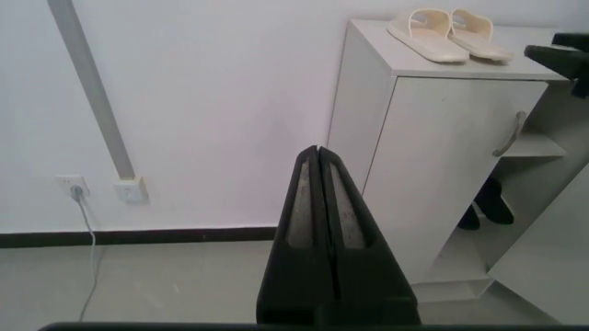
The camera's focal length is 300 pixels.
| camera-to-surface at x=456, y=270 distance | 1.013 m |
| distance the surface at x=560, y=190 to the shelf at pixel x=534, y=148 | 0.131 m |
| d_depth(the surface at x=206, y=303, the shelf at pixel x=534, y=148) | 0.260 m |
